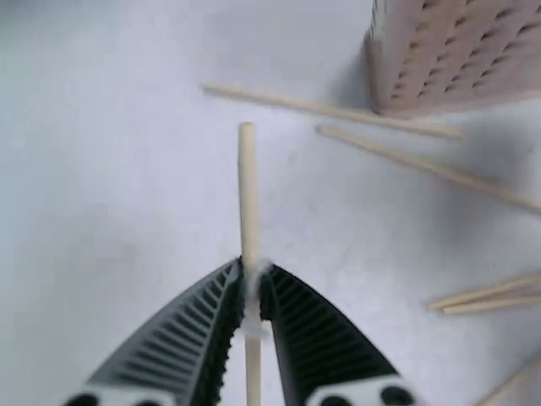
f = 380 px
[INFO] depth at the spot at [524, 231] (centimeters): 24.9
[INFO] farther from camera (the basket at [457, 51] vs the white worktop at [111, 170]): white worktop
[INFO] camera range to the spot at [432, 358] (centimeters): 25.3
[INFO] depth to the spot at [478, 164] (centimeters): 25.8
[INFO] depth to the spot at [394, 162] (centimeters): 26.9
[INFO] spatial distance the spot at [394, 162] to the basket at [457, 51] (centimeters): 9.7
